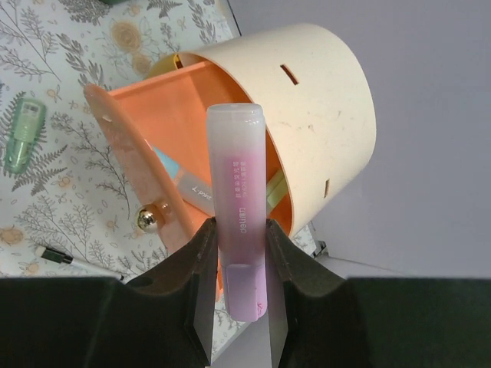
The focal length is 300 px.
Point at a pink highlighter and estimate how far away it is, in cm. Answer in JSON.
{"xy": [235, 126], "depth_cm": 11.5}
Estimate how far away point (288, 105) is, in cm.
25.3
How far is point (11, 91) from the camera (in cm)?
33.7
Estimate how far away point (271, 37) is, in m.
0.29
